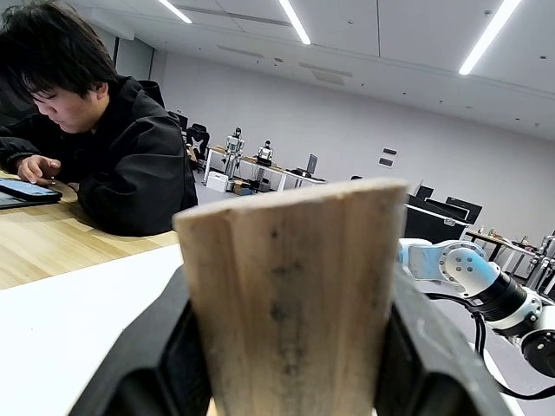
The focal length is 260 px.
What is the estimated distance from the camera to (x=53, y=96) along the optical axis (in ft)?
1.791

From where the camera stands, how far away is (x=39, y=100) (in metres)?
0.551

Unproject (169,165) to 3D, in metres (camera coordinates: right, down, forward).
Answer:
(-0.277, -0.150, 0.632)

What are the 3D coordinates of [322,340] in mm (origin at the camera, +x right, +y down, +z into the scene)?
(9, 26, 60)

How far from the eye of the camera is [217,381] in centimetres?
6.7

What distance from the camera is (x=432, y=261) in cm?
33.1

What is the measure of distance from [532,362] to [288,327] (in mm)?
377

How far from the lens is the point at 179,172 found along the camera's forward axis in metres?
0.658

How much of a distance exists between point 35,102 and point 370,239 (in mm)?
797

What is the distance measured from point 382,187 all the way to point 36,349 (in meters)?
0.369

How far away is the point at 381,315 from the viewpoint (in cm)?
6.1

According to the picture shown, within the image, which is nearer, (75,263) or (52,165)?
(75,263)

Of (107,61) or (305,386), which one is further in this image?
(107,61)

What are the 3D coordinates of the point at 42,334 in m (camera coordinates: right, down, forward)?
(-0.262, 0.116, 0.283)

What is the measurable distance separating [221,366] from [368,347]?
0.036 metres

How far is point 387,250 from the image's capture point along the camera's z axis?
5.6 cm

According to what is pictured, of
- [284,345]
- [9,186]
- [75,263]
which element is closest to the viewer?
[284,345]

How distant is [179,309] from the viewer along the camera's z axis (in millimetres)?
61

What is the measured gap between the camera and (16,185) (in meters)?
0.599

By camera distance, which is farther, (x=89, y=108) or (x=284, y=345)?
(x=89, y=108)

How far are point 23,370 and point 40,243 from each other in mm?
292

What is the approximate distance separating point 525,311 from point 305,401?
0.358 m

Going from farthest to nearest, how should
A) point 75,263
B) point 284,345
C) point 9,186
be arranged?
point 9,186
point 75,263
point 284,345
